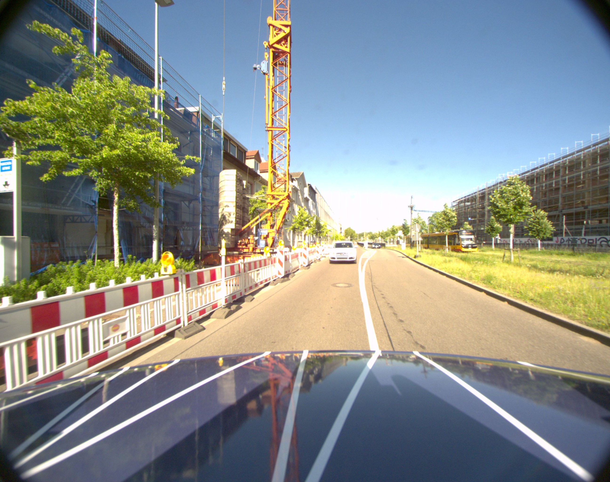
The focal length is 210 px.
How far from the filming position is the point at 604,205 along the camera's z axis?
40.0 meters

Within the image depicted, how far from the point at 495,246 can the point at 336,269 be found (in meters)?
44.2

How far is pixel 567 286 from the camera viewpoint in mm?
6832

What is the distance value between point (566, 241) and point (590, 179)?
1320 cm

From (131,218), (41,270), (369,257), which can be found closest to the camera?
(41,270)

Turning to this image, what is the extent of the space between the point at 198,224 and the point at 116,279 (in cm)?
679

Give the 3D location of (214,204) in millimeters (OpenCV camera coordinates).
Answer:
(-5879, -2464, 13670)

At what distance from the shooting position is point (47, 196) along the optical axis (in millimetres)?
6656

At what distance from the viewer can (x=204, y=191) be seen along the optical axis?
1280 cm

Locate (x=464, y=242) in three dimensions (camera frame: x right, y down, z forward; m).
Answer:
(23.07, -0.12, 31.27)

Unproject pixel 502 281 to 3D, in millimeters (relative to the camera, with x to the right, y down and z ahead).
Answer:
(7462, 1431, 8136)

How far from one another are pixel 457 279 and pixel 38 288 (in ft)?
42.3

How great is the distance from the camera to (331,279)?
9.94 metres

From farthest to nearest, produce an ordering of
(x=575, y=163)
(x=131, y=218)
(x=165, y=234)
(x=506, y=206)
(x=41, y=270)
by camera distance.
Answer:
(x=575, y=163)
(x=506, y=206)
(x=165, y=234)
(x=131, y=218)
(x=41, y=270)

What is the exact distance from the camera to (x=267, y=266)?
25.4 feet

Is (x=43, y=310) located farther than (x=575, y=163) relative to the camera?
No

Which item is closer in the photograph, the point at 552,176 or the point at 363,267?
the point at 363,267

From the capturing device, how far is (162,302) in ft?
11.3

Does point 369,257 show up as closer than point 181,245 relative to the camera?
No

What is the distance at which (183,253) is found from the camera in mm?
13318

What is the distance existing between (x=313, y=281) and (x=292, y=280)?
3.16ft

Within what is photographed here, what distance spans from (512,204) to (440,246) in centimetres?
2620

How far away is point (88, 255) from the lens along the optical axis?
8531 millimetres
